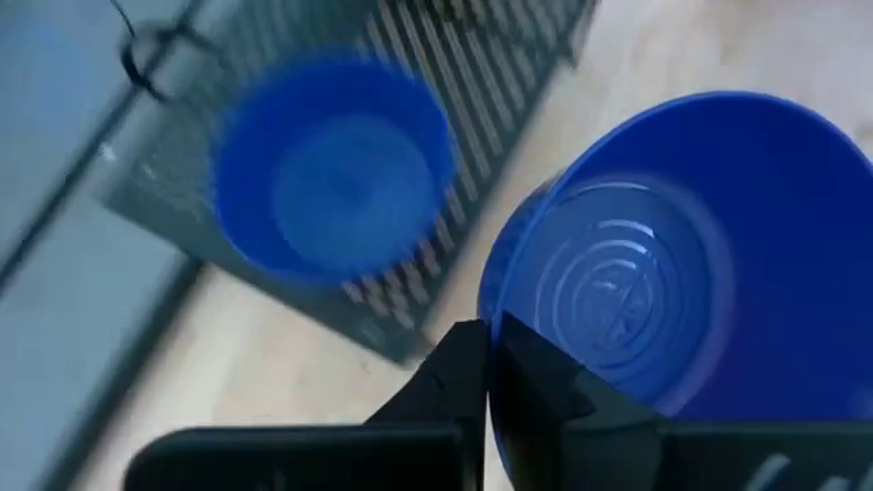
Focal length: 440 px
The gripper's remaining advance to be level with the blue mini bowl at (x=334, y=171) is 6.1 inches.
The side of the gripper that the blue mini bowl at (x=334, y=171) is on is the left.
